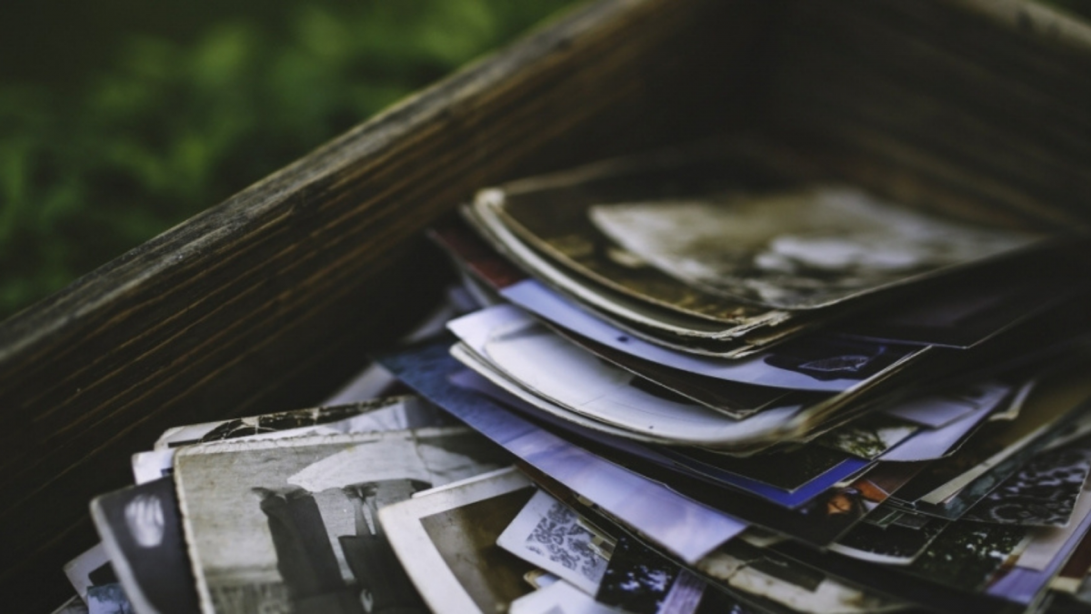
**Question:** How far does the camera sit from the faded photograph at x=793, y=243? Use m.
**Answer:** roughly 0.254 meters

